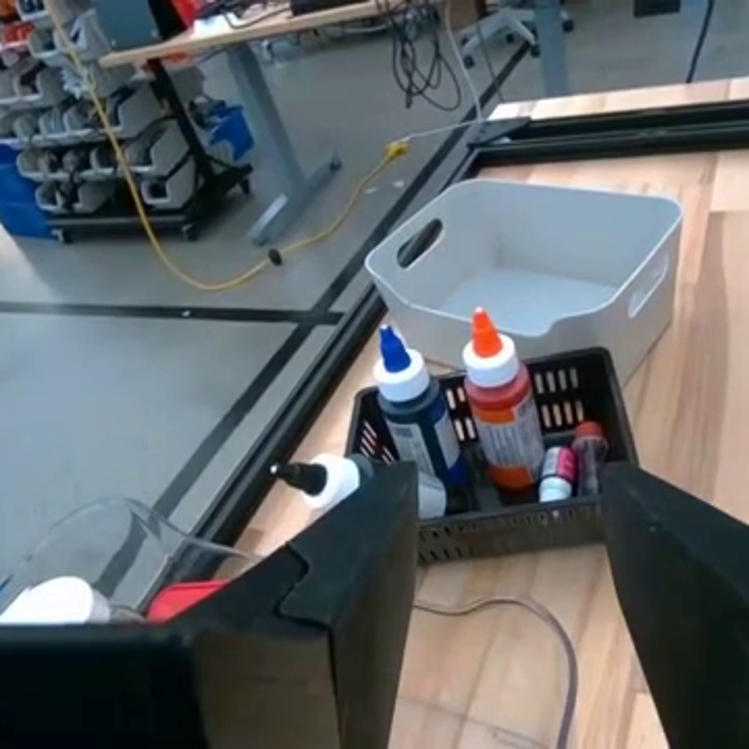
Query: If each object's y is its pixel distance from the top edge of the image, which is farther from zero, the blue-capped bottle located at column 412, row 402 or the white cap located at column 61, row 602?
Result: the white cap
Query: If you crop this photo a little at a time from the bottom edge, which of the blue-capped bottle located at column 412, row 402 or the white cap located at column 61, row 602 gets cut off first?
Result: the white cap
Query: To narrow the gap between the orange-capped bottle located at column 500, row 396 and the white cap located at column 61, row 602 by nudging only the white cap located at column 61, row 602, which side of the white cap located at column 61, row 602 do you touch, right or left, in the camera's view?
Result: left
